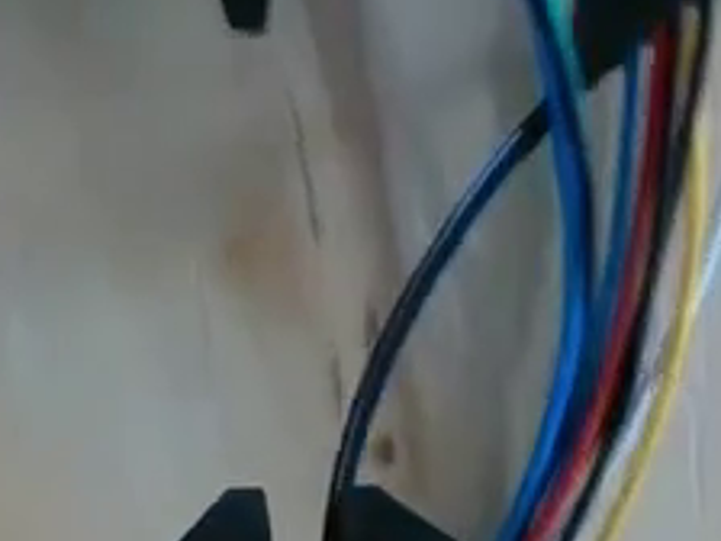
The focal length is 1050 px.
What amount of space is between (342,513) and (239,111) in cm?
6.6

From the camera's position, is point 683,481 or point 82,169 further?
point 683,481

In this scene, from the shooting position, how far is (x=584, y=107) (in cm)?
15.9

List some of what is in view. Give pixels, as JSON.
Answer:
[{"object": "zip tie", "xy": [381, 362]}]

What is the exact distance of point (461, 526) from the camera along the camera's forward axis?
0.174 meters

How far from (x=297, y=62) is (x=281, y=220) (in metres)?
0.022

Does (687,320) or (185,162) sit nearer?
(185,162)

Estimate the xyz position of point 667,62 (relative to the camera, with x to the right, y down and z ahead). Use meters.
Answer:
(0.043, -0.029, 0.160)

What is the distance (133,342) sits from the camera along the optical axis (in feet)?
0.490

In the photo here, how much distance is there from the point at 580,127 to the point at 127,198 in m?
0.067

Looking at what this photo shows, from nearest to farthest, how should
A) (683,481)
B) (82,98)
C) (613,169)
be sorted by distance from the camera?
(82,98) < (613,169) < (683,481)

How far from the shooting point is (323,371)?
15.9cm

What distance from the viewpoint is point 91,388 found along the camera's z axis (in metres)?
0.149

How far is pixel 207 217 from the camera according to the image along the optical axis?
148 mm

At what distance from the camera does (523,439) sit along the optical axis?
17.3 cm

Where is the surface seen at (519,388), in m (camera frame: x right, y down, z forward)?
(0.025, 0.019, 0.170)

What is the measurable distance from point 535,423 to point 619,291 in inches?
0.96

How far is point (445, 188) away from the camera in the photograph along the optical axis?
0.514ft
